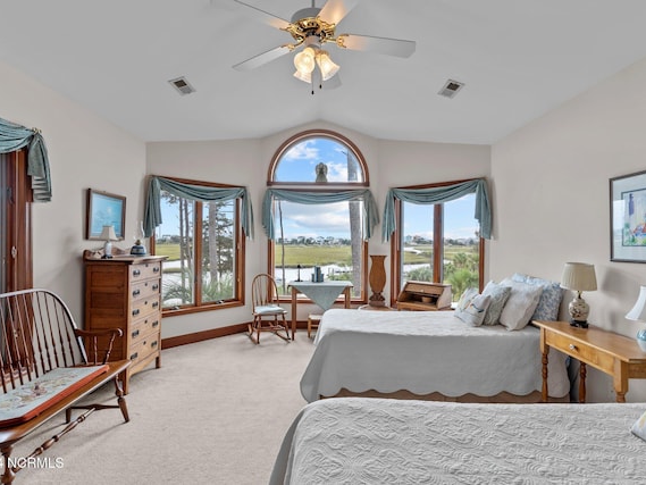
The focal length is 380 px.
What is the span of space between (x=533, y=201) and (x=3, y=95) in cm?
442

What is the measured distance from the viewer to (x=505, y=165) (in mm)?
4198

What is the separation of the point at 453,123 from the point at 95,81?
3.46 metres

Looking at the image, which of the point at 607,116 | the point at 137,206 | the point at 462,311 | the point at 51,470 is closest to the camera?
the point at 51,470

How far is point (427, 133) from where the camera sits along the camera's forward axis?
4643mm

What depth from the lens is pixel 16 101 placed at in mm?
2707

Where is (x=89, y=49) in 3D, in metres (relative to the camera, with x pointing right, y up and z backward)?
(-1.64, 1.35, -2.63)

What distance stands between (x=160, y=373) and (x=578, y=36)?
14.2 ft

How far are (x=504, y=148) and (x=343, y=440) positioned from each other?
3.94 m

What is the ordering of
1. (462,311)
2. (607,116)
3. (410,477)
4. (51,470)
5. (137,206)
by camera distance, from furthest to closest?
(137,206), (462,311), (607,116), (51,470), (410,477)

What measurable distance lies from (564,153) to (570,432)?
2.57m

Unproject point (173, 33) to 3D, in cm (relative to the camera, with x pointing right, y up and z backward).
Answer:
(-105, 147, -264)

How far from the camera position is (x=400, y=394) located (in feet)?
9.52

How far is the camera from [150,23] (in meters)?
2.48

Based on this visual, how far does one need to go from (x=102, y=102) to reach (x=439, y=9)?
9.70 feet

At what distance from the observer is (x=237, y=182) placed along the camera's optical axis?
16.9 feet

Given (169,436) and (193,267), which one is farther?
(193,267)

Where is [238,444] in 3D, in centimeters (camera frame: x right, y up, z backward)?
(-55, -131, -244)

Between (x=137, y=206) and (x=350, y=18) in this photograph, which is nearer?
(x=350, y=18)

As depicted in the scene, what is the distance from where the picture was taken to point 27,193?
111 inches

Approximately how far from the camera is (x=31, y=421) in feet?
6.32

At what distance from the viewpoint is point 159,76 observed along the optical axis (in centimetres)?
317

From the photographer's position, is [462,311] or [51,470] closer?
[51,470]
